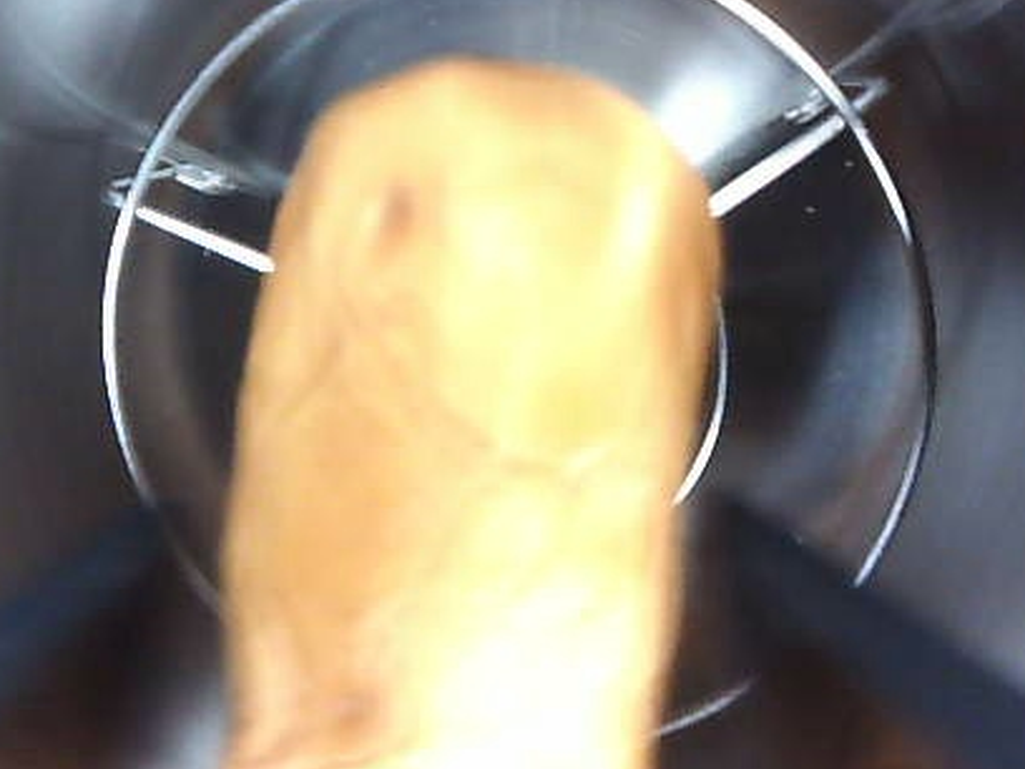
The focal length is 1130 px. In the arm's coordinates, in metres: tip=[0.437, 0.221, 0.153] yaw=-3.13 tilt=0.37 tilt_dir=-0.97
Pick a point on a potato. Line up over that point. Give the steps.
Potato: pixel (466, 496)
Going straight down, the gripper lands at: (448, 534)
Error right in the image ≈ 0.006 m
Error up in the image ≈ 0.011 m
Image right, in the arm's axes = (cos(yaw), sin(yaw)) = (cos(-3.13), sin(-3.13)) = (-1.000, -0.012)
Image up, in the arm's axes = (-sin(yaw), cos(yaw)) = (0.012, -1.000)
Move = error right · image right + error up · image up = 0.006 · (-1.000, -0.012) + 0.011 · (0.012, -1.000) = (-0.006, -0.011) m
Goal = tip + move = (0.437, 0.221) + (-0.006, -0.011) = (0.431, 0.210) m
Distance to move = √((-0.006)² + (-0.011)²) = 0.013 m
Lined up before the move (within 0.02 m)? 0.013 < 0.02, so yes
